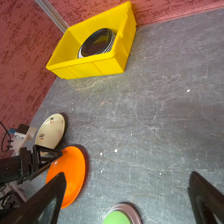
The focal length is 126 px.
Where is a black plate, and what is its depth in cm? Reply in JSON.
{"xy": [98, 40], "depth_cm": 52.6}
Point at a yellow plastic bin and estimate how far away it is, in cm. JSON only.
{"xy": [91, 65], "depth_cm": 45.3}
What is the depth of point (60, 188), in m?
0.09
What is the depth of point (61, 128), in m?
0.47
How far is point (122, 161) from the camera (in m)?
0.32
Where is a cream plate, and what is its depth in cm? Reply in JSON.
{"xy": [51, 130], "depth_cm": 50.3}
